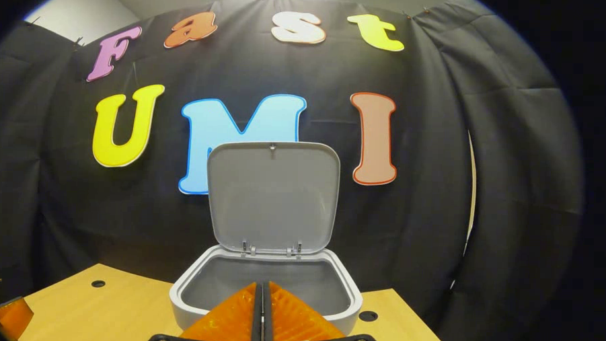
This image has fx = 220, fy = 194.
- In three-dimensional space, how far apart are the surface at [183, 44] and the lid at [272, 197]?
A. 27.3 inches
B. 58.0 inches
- A. 27.3 inches
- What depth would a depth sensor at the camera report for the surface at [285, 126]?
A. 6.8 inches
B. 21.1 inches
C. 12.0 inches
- B. 21.1 inches
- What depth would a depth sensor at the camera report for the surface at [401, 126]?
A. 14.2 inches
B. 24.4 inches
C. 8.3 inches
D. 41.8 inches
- B. 24.4 inches
